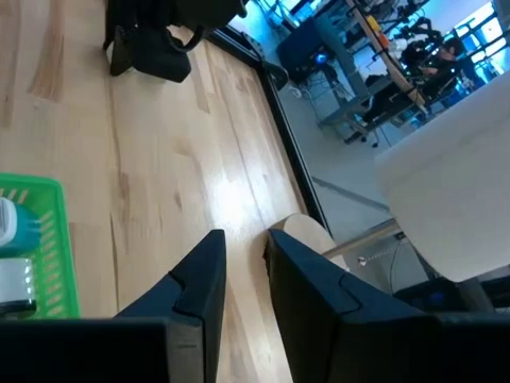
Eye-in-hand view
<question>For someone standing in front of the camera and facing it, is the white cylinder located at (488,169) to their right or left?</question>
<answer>left</answer>
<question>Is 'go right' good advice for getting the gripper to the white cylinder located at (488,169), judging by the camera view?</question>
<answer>yes</answer>
